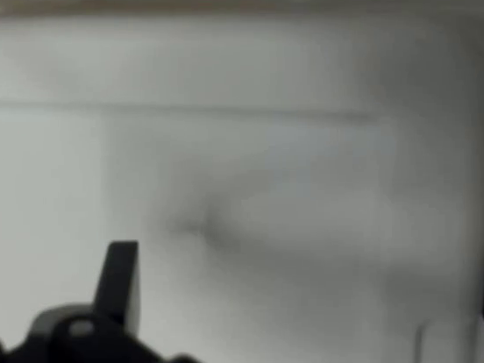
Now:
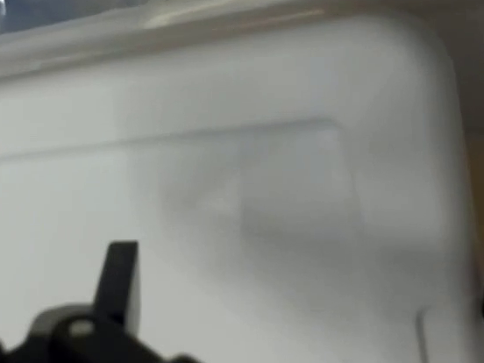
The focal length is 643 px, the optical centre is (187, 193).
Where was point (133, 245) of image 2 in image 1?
on the gripper
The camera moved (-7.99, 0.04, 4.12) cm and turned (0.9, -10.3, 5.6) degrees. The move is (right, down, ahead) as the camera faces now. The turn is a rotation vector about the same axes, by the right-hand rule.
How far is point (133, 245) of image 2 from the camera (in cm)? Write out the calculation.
Same point in image 1: it moves with the camera, so can't triangulate
Estimated depth ~ 15.2 cm
